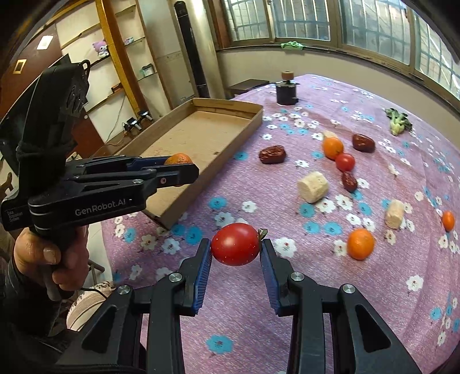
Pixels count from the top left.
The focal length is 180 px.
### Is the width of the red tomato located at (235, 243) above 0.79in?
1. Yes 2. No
1

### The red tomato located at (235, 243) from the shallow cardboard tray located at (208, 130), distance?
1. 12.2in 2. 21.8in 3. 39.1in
1

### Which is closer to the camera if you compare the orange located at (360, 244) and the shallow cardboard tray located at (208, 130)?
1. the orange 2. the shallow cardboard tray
1

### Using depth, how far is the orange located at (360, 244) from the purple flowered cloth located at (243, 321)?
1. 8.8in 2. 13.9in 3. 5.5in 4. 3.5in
3

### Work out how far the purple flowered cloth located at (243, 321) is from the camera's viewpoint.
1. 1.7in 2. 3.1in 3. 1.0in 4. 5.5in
4

